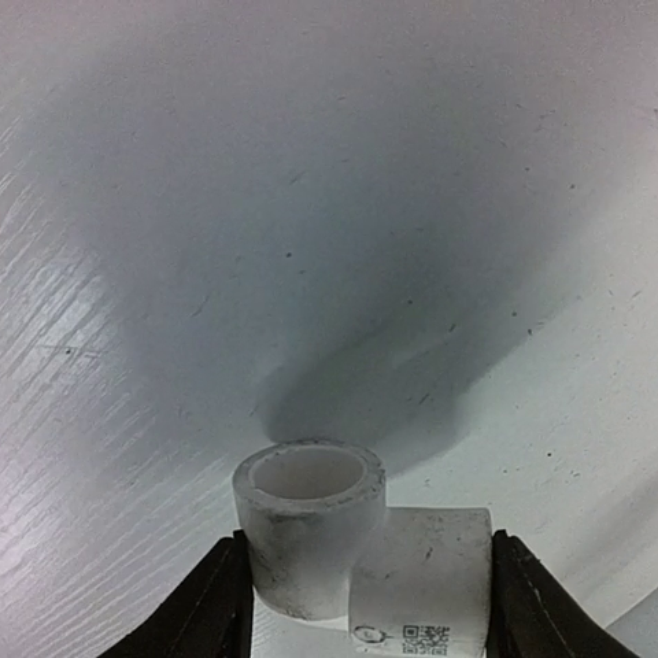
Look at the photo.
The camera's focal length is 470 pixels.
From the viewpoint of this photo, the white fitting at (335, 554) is 8 cm away.
